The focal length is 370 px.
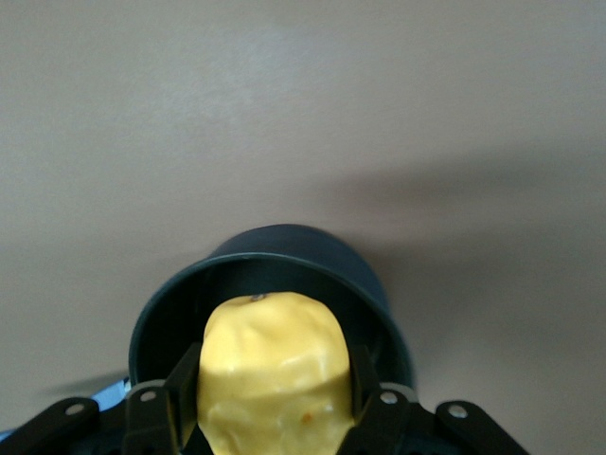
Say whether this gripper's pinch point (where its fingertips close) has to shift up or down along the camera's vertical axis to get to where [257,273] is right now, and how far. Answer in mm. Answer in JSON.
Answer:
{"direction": "up", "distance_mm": 26}

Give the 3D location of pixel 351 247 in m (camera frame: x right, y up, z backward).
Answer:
(0.035, -0.014, -0.277)

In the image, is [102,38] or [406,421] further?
[102,38]

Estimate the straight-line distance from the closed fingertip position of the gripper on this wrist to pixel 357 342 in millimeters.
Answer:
139

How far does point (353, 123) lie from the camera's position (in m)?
0.255

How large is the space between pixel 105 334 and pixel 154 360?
0.125m

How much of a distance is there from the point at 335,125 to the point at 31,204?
0.836 ft

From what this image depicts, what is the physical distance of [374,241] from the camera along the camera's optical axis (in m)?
0.274

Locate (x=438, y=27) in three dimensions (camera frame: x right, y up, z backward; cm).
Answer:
(8.6, 13.0, -23.4)

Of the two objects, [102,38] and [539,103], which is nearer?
[539,103]

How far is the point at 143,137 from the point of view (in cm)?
27.4

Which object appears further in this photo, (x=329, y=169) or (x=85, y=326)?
(x=85, y=326)

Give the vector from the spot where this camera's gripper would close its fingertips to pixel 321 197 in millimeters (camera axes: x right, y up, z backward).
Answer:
(23, 83, -107)

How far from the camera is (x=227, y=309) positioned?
139 mm

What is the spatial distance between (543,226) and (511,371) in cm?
11.8

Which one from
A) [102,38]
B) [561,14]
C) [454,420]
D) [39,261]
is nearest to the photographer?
[454,420]

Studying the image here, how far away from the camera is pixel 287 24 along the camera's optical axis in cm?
24.4

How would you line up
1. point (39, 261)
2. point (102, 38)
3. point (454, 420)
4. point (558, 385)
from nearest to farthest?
point (454, 420) → point (102, 38) → point (558, 385) → point (39, 261)

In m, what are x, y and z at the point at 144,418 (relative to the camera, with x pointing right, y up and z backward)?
(-0.046, -0.054, -0.104)

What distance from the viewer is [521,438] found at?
301 mm

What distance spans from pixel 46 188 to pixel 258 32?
0.208 m

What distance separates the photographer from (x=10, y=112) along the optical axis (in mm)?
280

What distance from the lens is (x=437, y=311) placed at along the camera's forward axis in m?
0.282

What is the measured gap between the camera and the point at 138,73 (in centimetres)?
26.3

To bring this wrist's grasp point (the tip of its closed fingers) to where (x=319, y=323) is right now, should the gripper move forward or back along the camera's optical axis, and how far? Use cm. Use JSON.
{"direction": "back", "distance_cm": 2.7}

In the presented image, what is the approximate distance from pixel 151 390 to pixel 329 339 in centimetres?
6.2

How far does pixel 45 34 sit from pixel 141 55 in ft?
0.239
